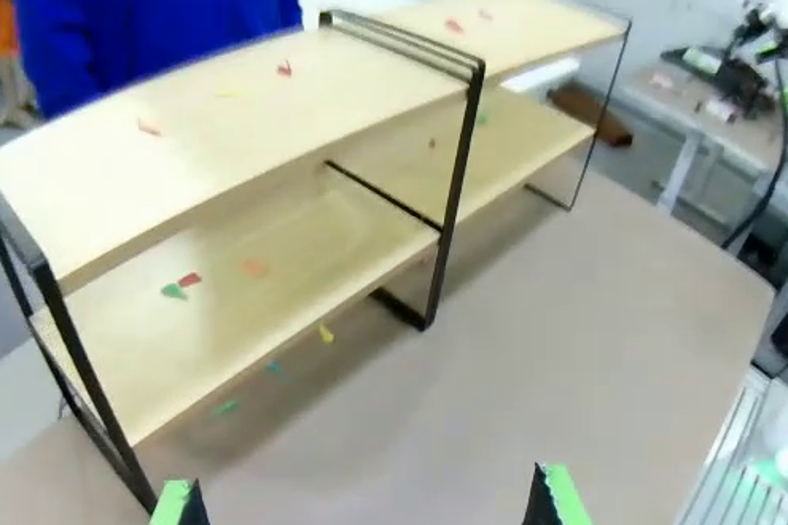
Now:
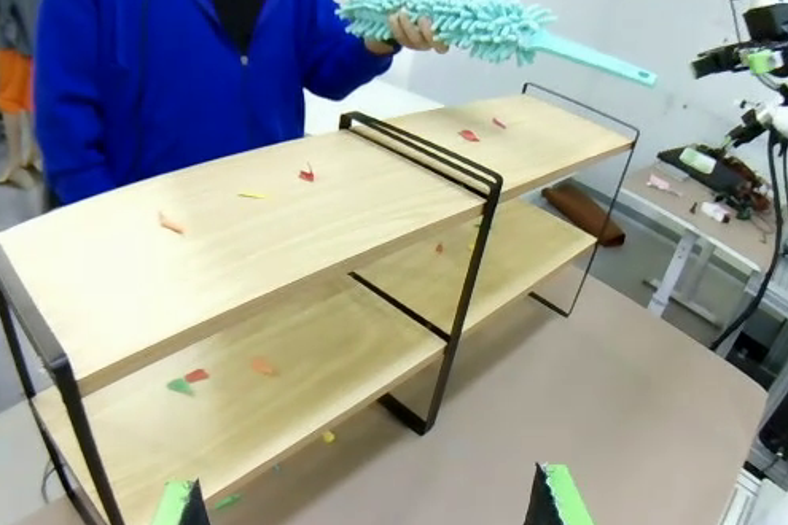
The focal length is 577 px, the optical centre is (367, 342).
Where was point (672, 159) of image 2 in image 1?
[675, 60]
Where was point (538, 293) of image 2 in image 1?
[537, 187]
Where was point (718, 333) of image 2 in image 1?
[728, 233]
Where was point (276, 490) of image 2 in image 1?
[277, 392]
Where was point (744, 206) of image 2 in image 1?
[750, 105]
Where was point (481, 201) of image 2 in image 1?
[463, 85]
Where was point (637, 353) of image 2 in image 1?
[641, 248]
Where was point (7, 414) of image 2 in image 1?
[19, 351]
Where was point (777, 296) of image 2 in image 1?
[785, 198]
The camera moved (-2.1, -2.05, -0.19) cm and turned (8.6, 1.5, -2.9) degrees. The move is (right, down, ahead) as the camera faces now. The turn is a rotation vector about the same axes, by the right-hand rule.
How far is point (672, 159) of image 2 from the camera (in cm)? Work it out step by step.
In image 1: (675, 60)
Lens distortion: too large to triangulate
Depth ≈ 204.8 cm
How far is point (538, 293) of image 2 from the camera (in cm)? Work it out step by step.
In image 1: (537, 187)
Lens distortion: too large to triangulate
Depth ≈ 102.9 cm
